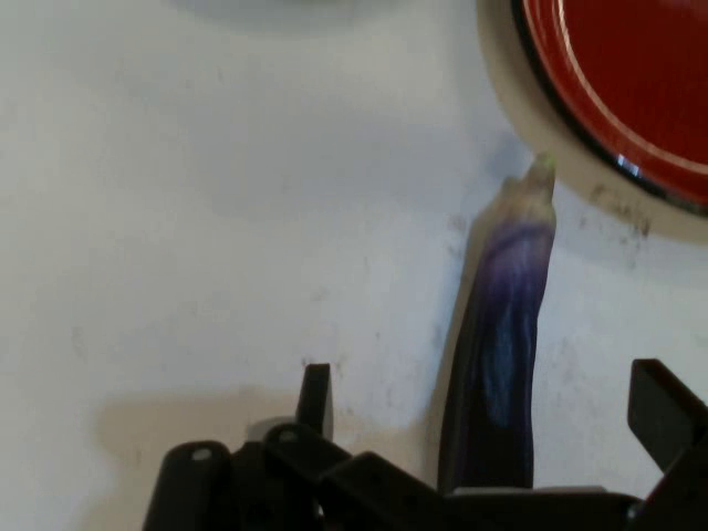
Find the real distance, not the image one, between pixel x=621, y=276 and the eggplant at x=503, y=343.
A) 18 mm
B) 38 mm
C) 79 mm
D) 9 mm
=> C
Find the real distance, not the image one, between pixel x=135, y=55 and pixel x=70, y=125.
A) 47 mm
B) 26 mm
=> A
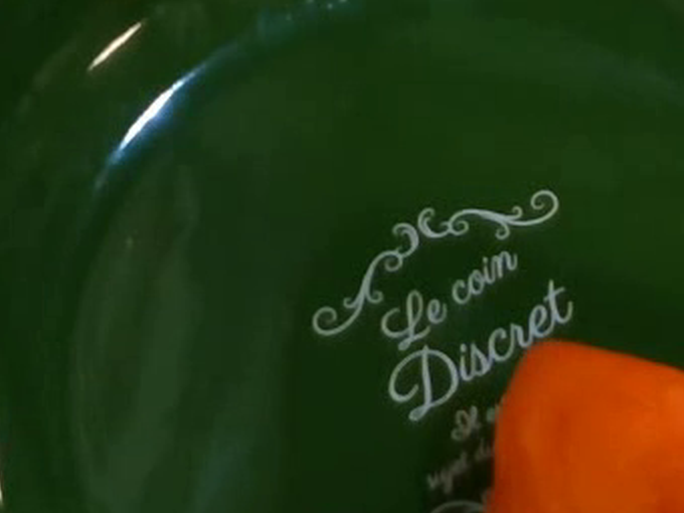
Find the real distance, not the image one, between the green plate at x=57, y=262 and pixel x=101, y=159.
=> 22 mm
Find the real distance, not the image one, between pixel x=123, y=11 and pixel x=481, y=425.
A) 56 mm
B) 104 mm
C) 30 mm
D) 16 mm
=> B
